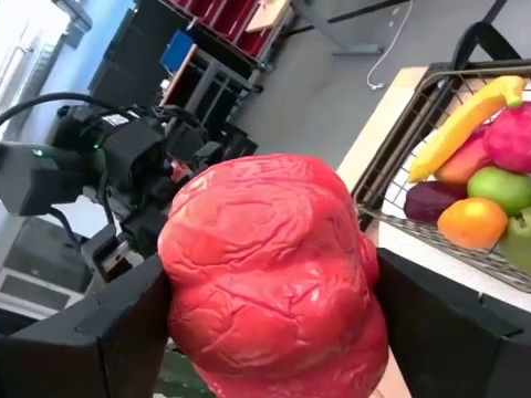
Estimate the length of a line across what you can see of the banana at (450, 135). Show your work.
True size ≈ 16.8 cm
Opposite edges: (411, 167), (522, 79)
Size in the image = sqrt((522 - 411)^2 + (167 - 79)^2) = 142 px
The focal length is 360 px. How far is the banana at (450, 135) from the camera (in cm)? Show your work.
Distance from the camera = focal length * true size / size in the image = 360 * 16.8 / 142 = 42.6 cm
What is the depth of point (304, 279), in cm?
8.1
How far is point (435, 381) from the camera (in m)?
0.07
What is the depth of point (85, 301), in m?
0.07
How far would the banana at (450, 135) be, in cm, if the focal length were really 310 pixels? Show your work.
Distance from the camera = focal length * true size / size in the image = 310 * 16.8 / 142 = 36.7 cm
